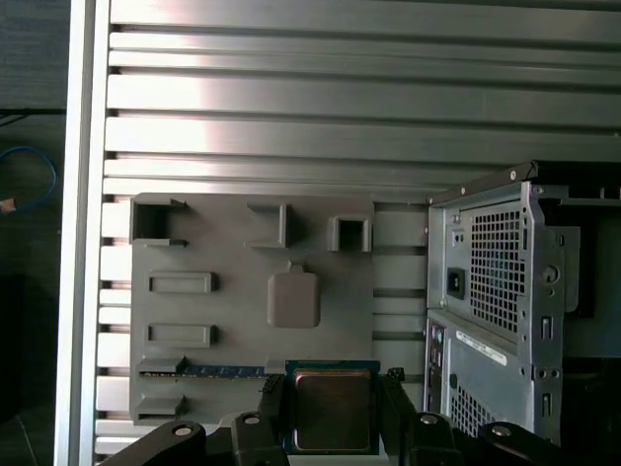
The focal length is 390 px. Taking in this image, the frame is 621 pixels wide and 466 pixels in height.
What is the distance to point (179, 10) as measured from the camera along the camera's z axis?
366 millimetres

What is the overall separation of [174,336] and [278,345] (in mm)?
93

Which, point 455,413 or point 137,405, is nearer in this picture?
point 455,413

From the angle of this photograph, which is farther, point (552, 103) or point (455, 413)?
point (552, 103)

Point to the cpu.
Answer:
(333, 411)

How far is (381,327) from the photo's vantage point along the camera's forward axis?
1.191ft

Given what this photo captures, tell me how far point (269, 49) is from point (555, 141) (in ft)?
0.93

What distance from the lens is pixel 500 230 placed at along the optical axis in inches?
10.05

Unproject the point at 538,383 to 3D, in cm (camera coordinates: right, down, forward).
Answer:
(11.2, 7.4, 19.0)

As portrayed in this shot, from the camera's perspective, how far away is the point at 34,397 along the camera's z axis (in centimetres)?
118.3

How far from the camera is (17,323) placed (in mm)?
1160

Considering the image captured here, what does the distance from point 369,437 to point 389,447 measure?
0.02 metres

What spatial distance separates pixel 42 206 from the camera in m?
1.21

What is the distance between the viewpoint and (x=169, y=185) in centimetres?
36.3

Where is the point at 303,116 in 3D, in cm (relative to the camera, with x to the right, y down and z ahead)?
(-0.6, -10.8, 36.7)

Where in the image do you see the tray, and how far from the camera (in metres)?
(231,341), 0.352 metres

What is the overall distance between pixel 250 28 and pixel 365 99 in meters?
0.13

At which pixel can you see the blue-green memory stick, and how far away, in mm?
(221, 370), 343 mm

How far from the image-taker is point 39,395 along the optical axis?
1.18 metres
